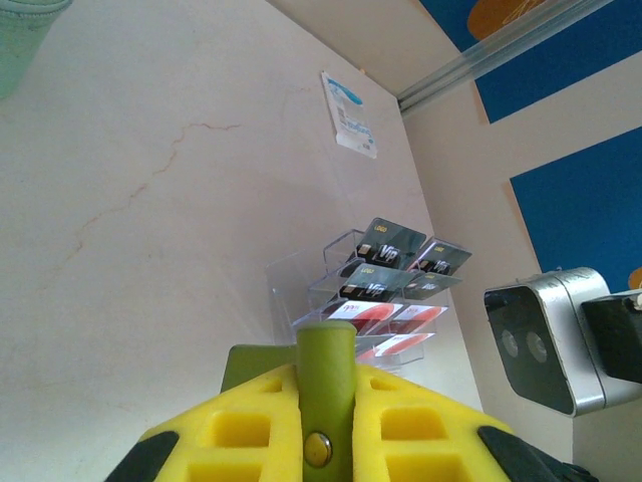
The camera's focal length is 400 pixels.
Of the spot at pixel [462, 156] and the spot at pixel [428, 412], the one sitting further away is the spot at pixel [462, 156].
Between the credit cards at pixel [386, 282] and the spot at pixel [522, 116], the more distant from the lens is the spot at pixel [522, 116].
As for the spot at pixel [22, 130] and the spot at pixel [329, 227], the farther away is the spot at pixel [329, 227].
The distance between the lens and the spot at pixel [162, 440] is 6.1 centimeters.
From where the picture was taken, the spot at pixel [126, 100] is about 29.5 centimeters away.
